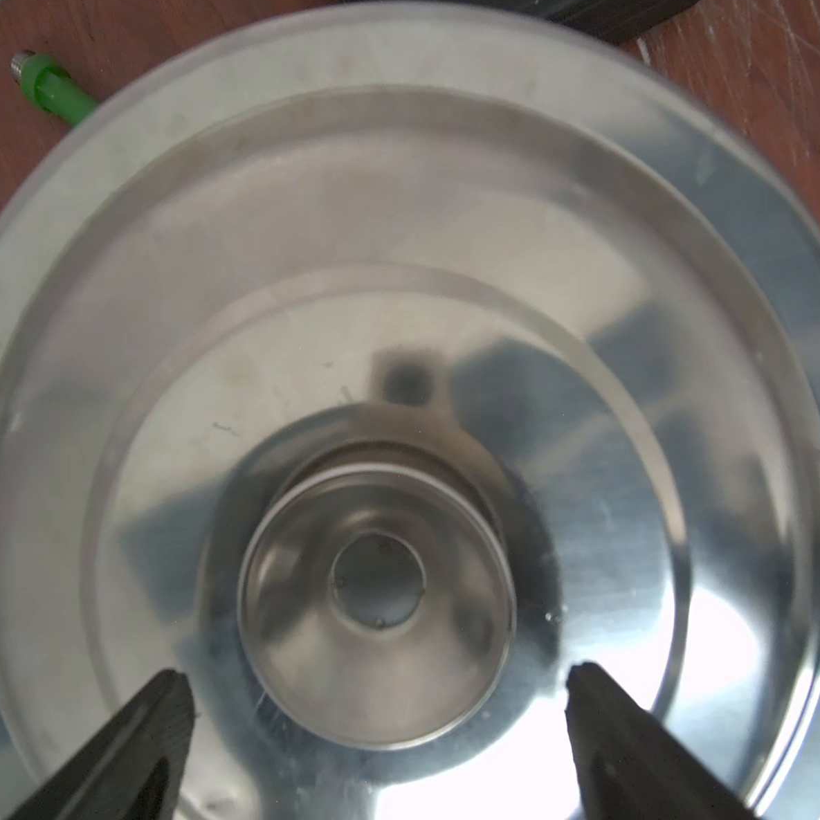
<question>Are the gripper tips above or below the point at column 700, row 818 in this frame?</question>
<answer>Above.</answer>
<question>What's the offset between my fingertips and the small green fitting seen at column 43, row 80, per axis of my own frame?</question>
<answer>Left 7.8 inches, up 5.1 inches, forward 10.4 inches.</answer>
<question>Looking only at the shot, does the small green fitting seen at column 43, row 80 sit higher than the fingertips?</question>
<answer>Yes.</answer>
